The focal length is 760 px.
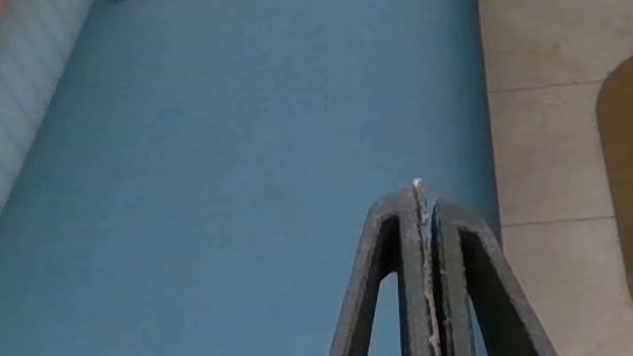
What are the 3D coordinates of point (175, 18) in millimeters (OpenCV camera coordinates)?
(-175, -198, 979)

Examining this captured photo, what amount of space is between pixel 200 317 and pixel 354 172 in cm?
19.8

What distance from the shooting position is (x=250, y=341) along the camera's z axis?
2.029 feet

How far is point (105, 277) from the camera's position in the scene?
70.6cm

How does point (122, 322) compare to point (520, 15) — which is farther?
point (520, 15)

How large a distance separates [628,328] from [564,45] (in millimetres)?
635

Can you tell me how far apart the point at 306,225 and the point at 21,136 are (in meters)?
0.377

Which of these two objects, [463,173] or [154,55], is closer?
[463,173]

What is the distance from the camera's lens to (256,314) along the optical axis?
636 millimetres

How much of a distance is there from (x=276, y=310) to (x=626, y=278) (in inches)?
27.12

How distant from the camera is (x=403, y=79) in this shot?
80.1cm

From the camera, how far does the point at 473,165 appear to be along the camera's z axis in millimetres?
709

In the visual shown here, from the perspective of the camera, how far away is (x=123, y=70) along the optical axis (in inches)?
36.57

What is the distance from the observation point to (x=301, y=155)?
75.7 cm

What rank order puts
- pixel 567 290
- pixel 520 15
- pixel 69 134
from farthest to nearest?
pixel 520 15
pixel 567 290
pixel 69 134

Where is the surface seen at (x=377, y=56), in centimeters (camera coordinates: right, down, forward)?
(6.8, -13.1, 83.9)

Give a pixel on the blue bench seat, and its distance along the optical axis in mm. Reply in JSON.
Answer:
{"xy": [257, 164], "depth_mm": 763}

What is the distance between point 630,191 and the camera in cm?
121.5
